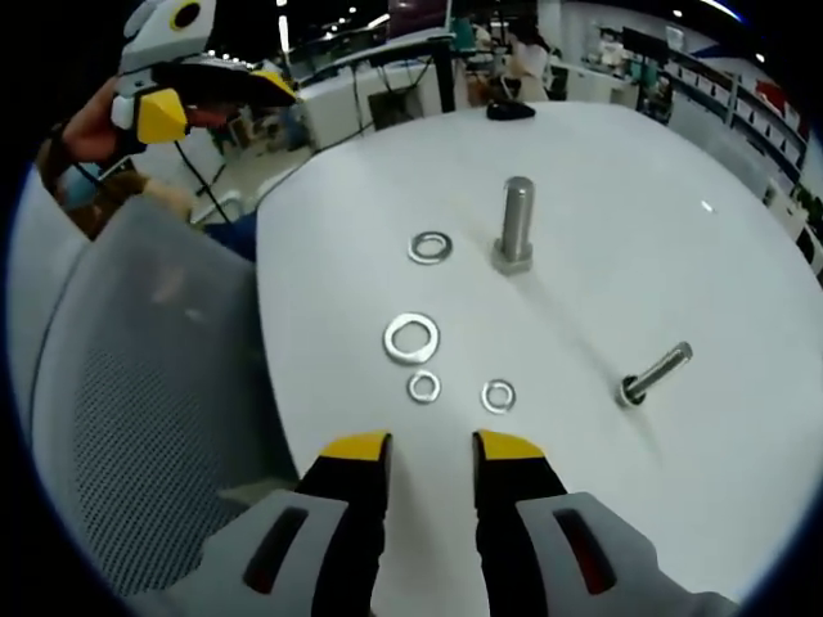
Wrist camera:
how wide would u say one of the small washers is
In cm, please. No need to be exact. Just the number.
2
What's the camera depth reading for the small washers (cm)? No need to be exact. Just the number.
15
